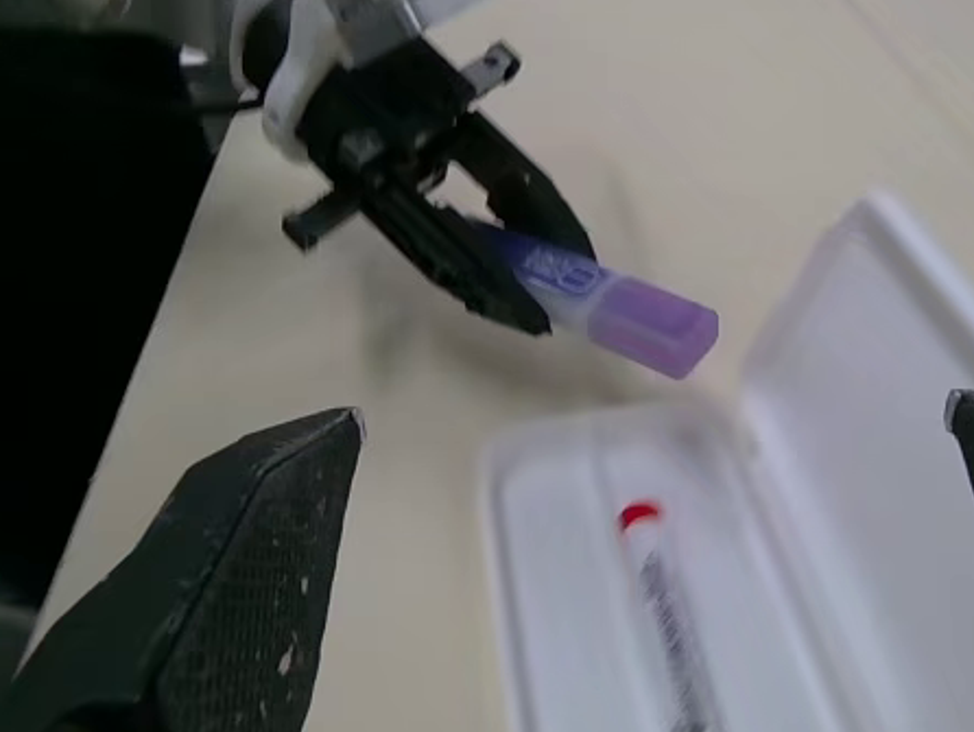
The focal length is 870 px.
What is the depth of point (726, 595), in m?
0.264
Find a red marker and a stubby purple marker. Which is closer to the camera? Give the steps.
Red marker: pixel (697, 730), depth ≈ 23.4 cm
Stubby purple marker: pixel (627, 315), depth ≈ 26.0 cm
Comparison: 23.4 < 26.0
Answer: red marker
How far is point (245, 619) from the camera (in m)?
0.069
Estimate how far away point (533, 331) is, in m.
0.279
